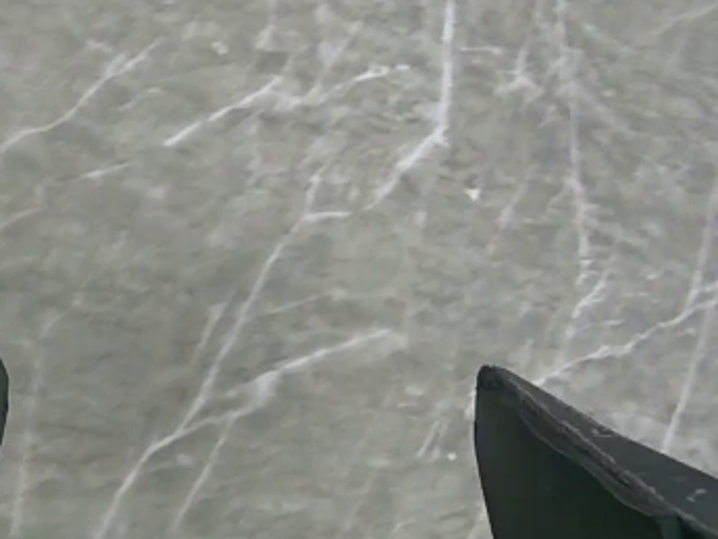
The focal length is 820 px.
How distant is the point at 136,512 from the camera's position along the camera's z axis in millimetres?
358

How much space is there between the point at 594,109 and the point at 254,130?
26.7 cm

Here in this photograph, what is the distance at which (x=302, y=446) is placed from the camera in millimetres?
410

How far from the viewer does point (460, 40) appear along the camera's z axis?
529mm

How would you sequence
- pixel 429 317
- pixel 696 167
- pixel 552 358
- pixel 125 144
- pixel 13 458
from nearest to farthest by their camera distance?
pixel 13 458 → pixel 125 144 → pixel 429 317 → pixel 552 358 → pixel 696 167

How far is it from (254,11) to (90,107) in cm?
11.5

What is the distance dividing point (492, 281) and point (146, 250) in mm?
216

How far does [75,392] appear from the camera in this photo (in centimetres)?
35.4

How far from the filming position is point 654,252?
58.8 cm

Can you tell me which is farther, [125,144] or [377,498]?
[377,498]

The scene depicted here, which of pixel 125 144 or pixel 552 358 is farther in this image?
pixel 552 358

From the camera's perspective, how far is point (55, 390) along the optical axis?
35.0 centimetres

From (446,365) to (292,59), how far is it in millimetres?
193

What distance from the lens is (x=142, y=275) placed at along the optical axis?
0.382 meters

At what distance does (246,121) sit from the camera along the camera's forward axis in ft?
1.414

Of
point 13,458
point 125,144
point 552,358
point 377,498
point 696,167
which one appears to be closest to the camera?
point 13,458

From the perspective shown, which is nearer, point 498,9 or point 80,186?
point 80,186

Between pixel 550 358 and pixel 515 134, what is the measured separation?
0.145m

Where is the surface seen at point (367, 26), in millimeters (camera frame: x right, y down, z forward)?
(4, -144, 489)

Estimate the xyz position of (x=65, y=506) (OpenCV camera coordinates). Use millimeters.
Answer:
(-128, 104, 342)

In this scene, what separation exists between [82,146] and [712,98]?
0.500 metres

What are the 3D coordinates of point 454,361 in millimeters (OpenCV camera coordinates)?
(54, 52, 474)

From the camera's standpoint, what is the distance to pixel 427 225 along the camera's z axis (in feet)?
1.586
